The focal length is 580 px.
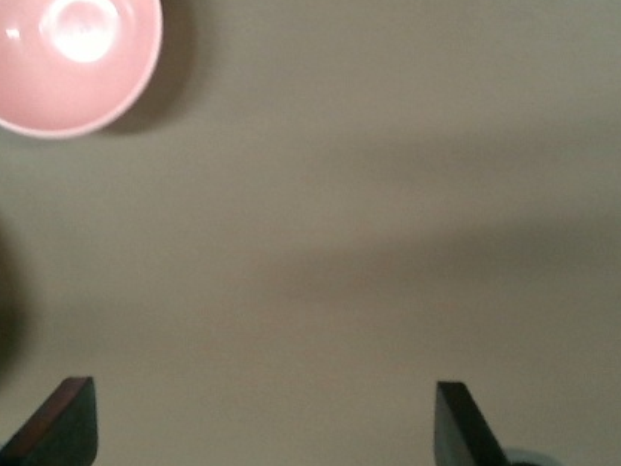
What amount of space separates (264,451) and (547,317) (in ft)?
0.765

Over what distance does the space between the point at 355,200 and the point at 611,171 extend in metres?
0.179

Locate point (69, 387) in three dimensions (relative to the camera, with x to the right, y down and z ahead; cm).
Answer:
(-5.9, 3.8, 14.4)

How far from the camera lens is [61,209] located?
1.331 feet

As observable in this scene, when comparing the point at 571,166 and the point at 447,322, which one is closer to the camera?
the point at 571,166

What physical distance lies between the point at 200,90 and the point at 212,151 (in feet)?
0.139

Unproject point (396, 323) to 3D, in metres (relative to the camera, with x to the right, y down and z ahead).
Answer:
(0.062, 0.065, 0.423)

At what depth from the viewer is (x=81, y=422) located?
145 mm

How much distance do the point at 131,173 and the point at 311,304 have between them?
15.8cm

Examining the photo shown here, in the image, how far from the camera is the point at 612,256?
0.412 m

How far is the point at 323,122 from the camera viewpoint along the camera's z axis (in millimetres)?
389

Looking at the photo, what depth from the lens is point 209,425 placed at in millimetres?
446

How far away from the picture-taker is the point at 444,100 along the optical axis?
0.385 metres

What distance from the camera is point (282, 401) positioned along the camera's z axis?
441 millimetres

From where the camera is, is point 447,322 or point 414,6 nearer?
point 414,6

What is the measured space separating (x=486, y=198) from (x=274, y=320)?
0.569 feet

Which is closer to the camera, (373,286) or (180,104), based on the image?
(180,104)

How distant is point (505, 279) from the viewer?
41.5 centimetres

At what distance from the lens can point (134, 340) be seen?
430mm

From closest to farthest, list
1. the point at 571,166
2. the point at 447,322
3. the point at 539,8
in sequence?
the point at 539,8 → the point at 571,166 → the point at 447,322

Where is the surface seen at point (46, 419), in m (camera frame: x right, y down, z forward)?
(-0.058, 0.041, 0.130)

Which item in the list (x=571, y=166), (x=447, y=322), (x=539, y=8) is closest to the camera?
(x=539, y=8)

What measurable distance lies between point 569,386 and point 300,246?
0.744 ft
